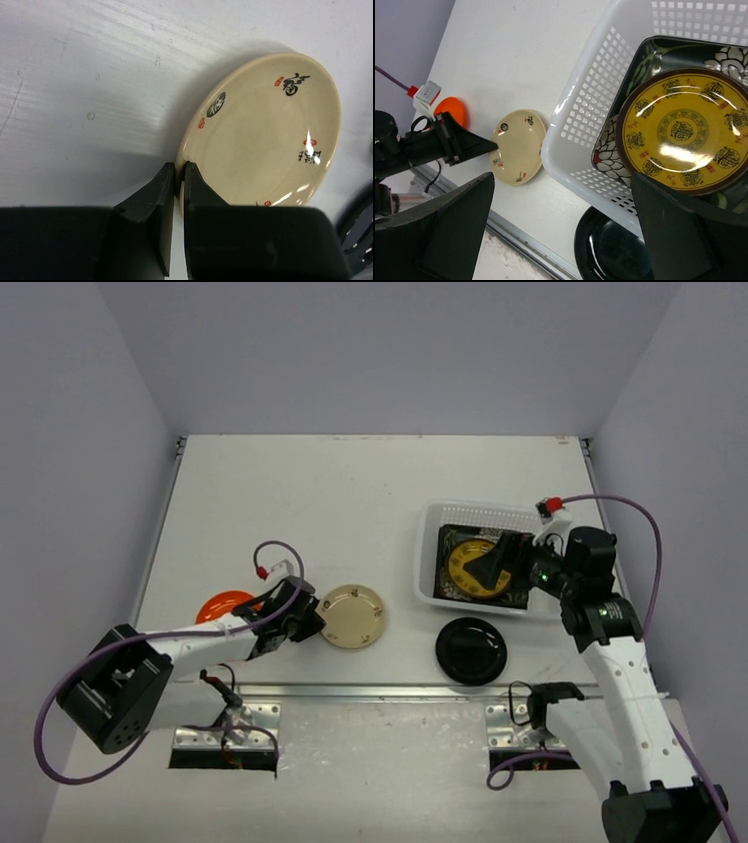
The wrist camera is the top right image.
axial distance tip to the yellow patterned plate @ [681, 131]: 10.4cm.
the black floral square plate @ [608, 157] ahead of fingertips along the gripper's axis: 10.1cm.
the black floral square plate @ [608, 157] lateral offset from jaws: 6.0cm right.
